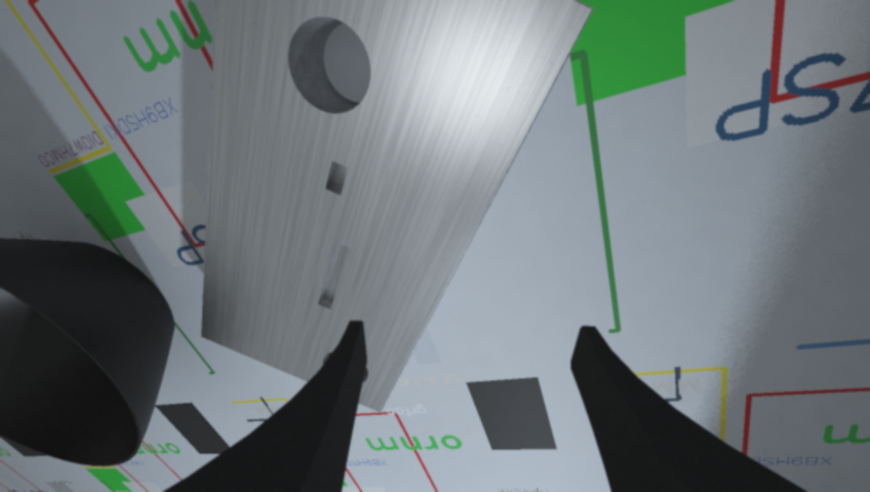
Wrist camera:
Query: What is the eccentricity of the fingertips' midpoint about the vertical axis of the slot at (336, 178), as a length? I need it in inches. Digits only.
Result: 2.5
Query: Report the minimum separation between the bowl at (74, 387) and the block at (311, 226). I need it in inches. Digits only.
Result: 1.1
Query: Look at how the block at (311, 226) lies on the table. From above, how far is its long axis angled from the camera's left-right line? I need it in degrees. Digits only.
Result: 69
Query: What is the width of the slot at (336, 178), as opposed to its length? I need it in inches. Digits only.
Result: 0.3
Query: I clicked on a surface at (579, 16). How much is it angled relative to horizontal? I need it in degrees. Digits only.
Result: 0
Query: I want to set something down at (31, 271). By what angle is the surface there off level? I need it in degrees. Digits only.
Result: 63
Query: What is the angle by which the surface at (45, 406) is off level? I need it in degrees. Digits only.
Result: 62
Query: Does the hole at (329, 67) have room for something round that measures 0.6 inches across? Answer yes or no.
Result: Yes.
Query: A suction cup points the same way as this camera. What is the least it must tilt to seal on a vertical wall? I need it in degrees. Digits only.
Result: 59
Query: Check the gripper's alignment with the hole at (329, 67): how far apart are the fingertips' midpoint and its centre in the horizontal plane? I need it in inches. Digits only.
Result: 3.4
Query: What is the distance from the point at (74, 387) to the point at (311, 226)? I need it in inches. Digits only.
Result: 9.5
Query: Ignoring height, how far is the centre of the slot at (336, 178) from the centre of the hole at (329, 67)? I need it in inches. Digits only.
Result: 1.5
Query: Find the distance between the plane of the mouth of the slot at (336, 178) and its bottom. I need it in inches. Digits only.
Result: 0.3
